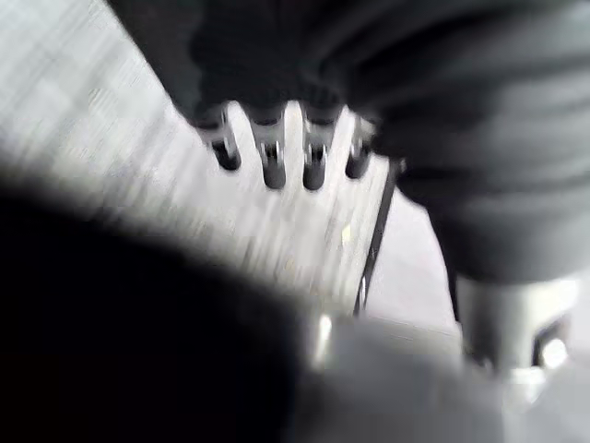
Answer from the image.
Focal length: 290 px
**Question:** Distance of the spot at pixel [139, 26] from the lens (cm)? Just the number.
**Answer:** 9.1

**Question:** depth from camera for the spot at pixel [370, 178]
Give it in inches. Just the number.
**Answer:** 39.2

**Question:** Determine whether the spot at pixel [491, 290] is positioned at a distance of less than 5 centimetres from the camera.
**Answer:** no

